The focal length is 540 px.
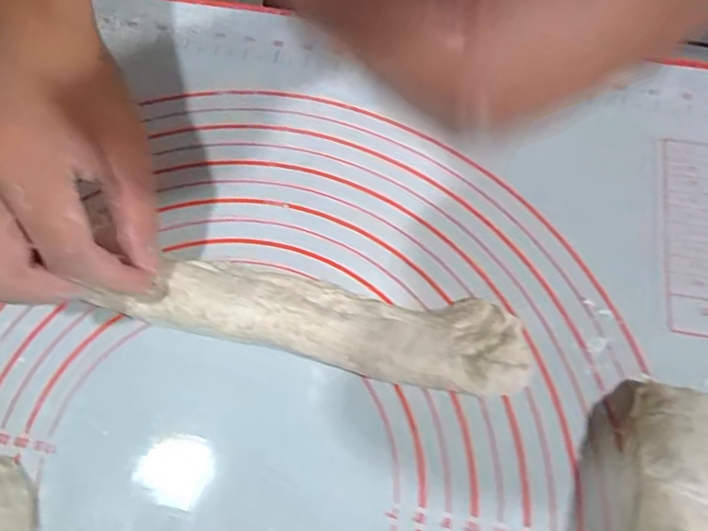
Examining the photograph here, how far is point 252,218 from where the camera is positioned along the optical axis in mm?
308

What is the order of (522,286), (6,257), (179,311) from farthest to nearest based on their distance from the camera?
(522,286) → (179,311) → (6,257)

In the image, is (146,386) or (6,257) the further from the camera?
(146,386)

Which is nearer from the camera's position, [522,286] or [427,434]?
[427,434]

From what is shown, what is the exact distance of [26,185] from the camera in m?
0.192

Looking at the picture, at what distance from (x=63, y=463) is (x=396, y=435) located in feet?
0.542

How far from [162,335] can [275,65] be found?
0.607ft

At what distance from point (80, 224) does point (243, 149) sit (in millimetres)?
133

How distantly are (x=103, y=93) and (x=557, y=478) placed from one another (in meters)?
0.277

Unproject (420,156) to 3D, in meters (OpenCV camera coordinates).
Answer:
(0.040, -0.067, 0.331)

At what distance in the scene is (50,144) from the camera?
200mm

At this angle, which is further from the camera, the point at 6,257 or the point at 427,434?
the point at 427,434

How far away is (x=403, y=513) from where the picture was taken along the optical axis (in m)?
0.262

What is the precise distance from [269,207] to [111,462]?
15.7cm

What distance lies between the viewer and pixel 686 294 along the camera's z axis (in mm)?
304

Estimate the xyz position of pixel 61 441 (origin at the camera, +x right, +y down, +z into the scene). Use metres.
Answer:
(-0.147, 0.088, 0.262)

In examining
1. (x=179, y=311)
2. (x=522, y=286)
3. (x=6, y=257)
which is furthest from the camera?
(x=522, y=286)

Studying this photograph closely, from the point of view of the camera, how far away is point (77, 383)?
272mm

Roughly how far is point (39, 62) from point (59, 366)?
0.501 ft

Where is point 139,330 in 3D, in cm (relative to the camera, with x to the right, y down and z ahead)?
(-11.5, 3.5, 28.2)

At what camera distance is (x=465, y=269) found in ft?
0.997

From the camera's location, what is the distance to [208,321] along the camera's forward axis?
260mm

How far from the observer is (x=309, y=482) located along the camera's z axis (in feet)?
0.866
